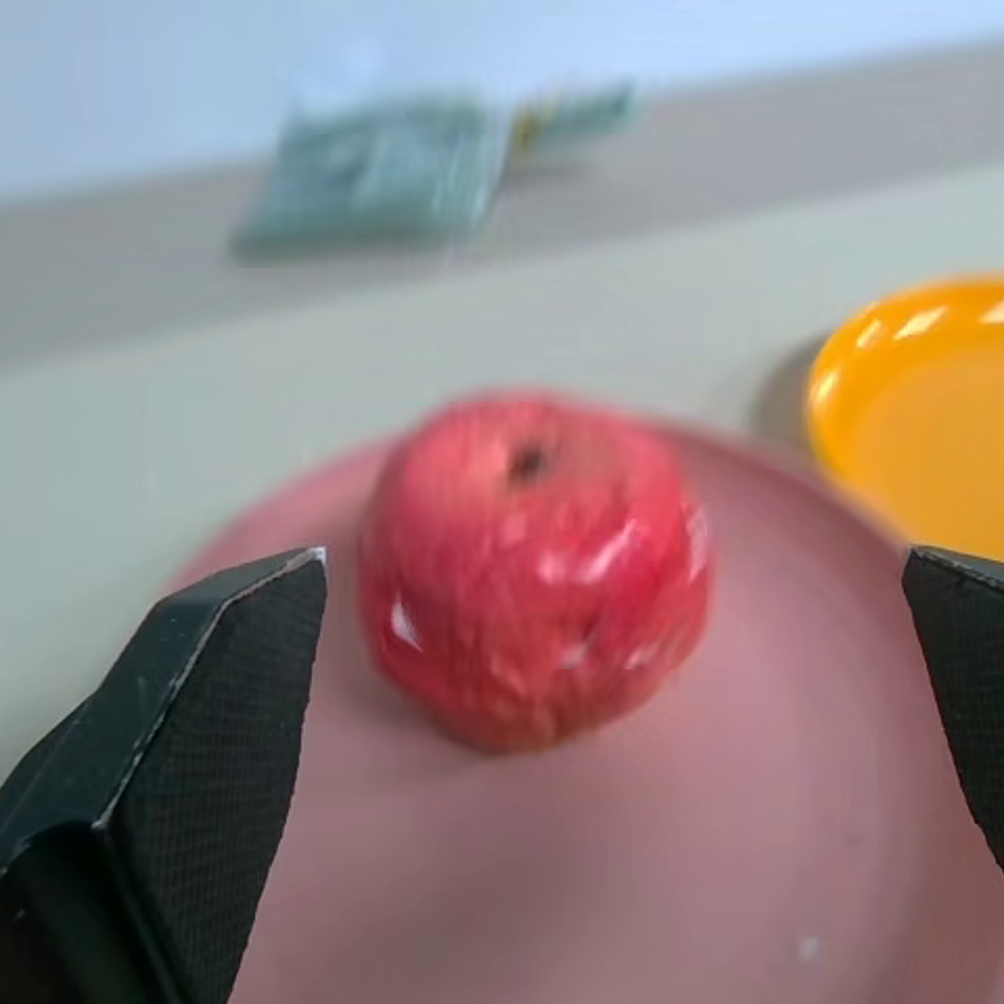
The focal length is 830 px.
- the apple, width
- around 7.7 cm
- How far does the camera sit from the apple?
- around 16.5 cm
